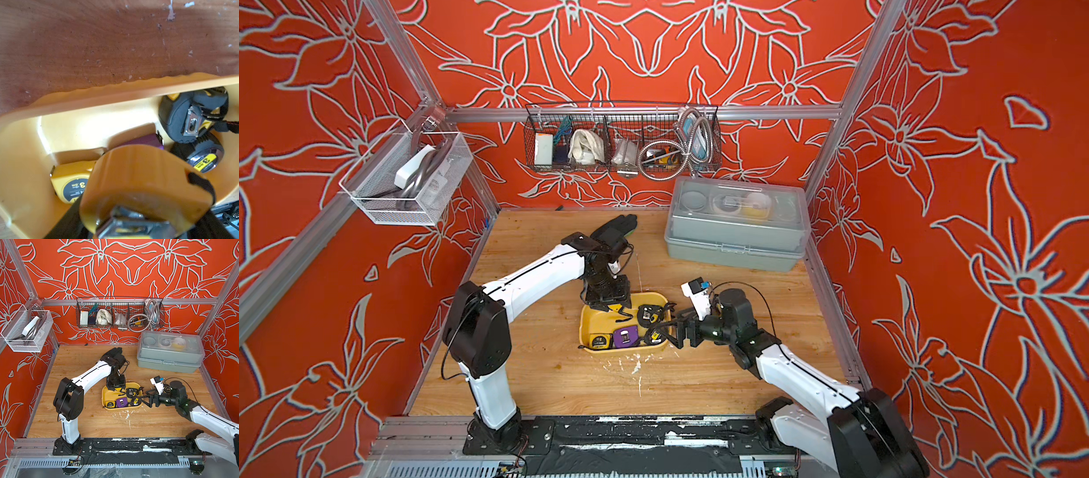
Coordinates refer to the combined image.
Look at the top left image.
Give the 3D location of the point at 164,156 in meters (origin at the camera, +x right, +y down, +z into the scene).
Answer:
(0.023, 0.017, 0.068)

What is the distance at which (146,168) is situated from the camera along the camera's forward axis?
0.063m

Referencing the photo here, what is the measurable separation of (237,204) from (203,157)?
29.5 centimetres

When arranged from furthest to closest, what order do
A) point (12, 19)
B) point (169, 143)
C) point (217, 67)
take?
1. point (169, 143)
2. point (217, 67)
3. point (12, 19)

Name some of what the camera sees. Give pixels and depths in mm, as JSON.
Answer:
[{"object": "yellow tape measure", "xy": [144, 184], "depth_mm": 58}]

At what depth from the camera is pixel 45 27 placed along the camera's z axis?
127 millimetres

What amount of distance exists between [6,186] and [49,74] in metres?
0.095

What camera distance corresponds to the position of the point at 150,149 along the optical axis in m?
0.070

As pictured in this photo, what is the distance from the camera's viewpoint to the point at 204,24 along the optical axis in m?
0.135

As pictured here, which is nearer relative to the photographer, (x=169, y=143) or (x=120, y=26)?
(x=120, y=26)

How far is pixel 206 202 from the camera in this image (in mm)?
57

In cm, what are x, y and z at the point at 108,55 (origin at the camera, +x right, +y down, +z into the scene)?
(-1.0, -6.0, 14.1)

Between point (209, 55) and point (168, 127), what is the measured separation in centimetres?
9.4

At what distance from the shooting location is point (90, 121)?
170mm

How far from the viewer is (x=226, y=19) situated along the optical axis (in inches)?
5.32

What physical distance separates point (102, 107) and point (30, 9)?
0.097 meters

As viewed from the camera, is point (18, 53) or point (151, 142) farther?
point (151, 142)

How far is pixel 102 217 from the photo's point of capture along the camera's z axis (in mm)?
65
